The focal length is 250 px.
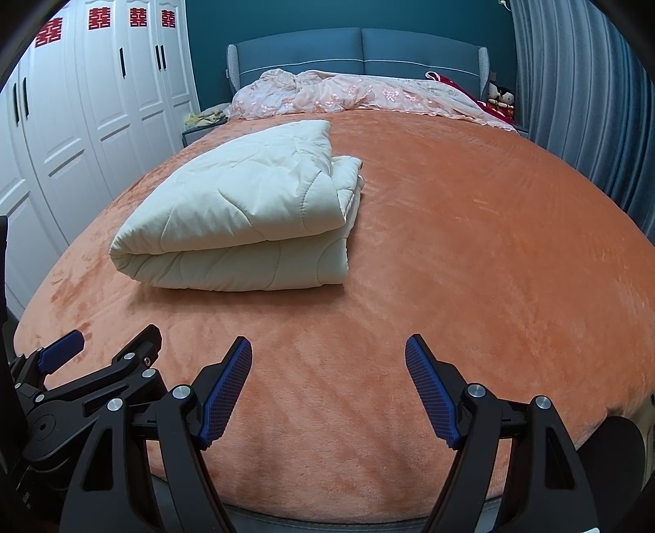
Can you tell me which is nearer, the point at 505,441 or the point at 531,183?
the point at 505,441

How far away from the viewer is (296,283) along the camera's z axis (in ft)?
0.74

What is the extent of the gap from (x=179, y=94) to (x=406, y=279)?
7.213ft

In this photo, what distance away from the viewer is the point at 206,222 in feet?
0.61

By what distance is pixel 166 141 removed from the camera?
135.9cm

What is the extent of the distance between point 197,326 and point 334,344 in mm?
126

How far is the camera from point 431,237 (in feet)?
0.94

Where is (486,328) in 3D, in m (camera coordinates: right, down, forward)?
(0.137, 0.045, 0.187)

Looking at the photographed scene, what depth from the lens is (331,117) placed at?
971 millimetres

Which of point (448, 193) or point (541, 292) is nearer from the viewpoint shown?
point (541, 292)

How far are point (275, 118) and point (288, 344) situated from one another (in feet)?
4.12

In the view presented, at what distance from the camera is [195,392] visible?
74 mm

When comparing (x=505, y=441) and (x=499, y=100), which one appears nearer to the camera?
(x=505, y=441)

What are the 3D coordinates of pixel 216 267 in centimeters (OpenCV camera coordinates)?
(-10.3, -0.8, 22.0)

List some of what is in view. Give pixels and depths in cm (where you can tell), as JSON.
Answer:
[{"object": "orange bed cover", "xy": [470, 246], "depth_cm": 26.8}, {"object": "blue headboard", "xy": [360, 49]}]

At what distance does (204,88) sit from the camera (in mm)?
1507

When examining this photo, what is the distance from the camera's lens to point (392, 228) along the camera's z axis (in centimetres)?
30.1

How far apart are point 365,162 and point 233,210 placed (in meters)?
0.38
